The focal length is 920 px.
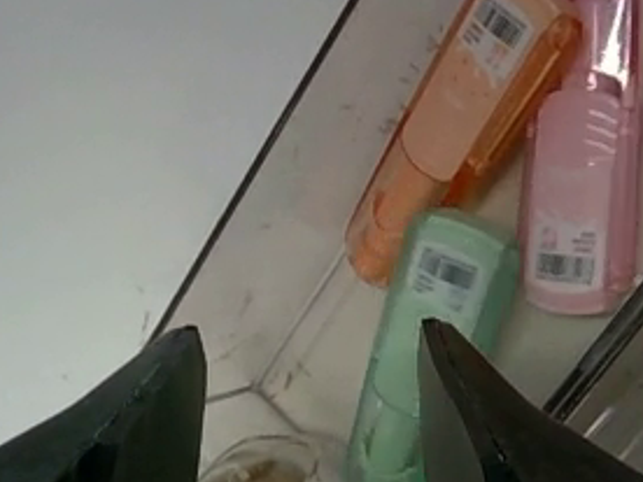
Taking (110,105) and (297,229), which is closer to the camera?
(297,229)

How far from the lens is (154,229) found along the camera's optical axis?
0.966ft

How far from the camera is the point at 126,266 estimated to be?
0.301m

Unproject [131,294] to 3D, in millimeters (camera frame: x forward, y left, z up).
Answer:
(300, 61, -17)

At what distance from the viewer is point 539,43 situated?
0.196 m

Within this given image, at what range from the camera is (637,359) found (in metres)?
0.207

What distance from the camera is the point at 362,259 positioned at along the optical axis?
0.235 m

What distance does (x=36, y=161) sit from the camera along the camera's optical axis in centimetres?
32.4

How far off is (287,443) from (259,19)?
0.122 meters

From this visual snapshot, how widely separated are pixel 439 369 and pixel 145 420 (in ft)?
0.128

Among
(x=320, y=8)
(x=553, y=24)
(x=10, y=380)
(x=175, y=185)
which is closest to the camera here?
(x=553, y=24)

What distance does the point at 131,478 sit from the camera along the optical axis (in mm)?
95

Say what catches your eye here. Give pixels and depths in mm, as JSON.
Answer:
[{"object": "pink marker", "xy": [590, 140], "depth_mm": 204}, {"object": "orange marker", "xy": [467, 117], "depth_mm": 208}, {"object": "green marker", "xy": [399, 376], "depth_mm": 229}]

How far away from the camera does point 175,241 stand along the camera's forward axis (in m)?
0.290

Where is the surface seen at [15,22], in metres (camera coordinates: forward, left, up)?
(0.329, 0.109, 0.078)

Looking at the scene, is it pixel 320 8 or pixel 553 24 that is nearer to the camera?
pixel 553 24

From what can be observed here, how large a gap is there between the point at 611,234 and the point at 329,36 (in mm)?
96

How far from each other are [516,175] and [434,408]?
0.110m
